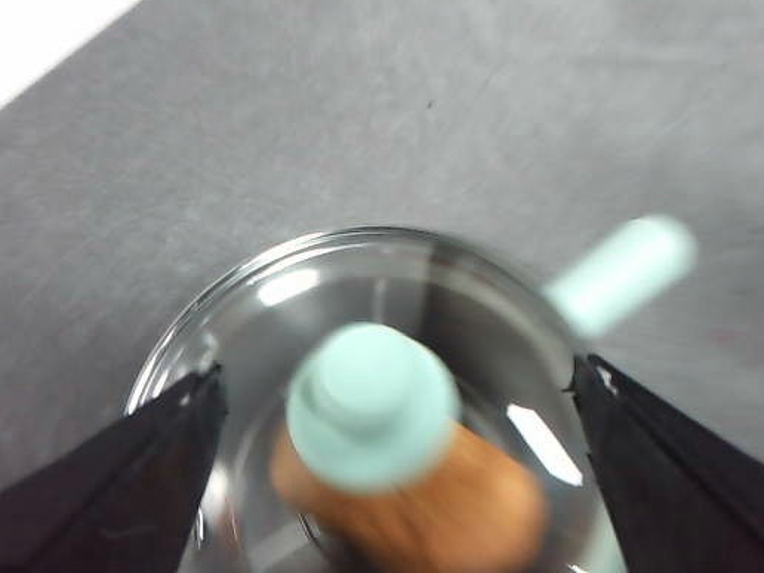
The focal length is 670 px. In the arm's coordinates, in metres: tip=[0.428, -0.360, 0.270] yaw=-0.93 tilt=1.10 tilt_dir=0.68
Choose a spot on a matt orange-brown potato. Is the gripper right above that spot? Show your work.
Matt orange-brown potato: pixel (430, 505)
Going straight down, the gripper lands at: (436, 558)
Error right in the picture ≈ -0.001 m
Error up in the picture ≈ 0.015 m
Picture right, in the arm's axes = (cos(yaw), sin(yaw)) = (cos(-0.93), sin(-0.93)) = (0.598, -0.802)
Picture up, in the arm's axes = (-sin(yaw), cos(yaw)) = (0.802, 0.598)
Move = error right · picture right + error up · picture up = -0.001 · (0.598, -0.802) + 0.015 · (0.802, 0.598) = (0.011, 0.010) m
New position = tip + move = (0.428, -0.360) + (0.011, 0.010) = (0.439, -0.350) m
Length of the move = √(0.011² + 0.010²) = 0.015 m
Lined up (within 0.02 m)? 0.015 < 0.02, so yes
